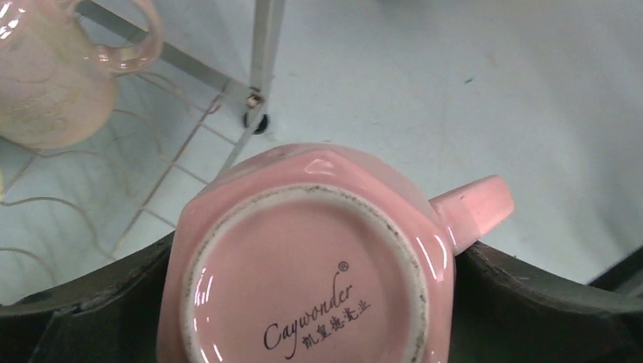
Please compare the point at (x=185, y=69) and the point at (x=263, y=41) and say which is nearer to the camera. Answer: point at (x=263, y=41)
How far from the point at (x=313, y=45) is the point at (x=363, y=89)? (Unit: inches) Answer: 2.7
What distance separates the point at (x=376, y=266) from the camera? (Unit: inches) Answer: 2.8
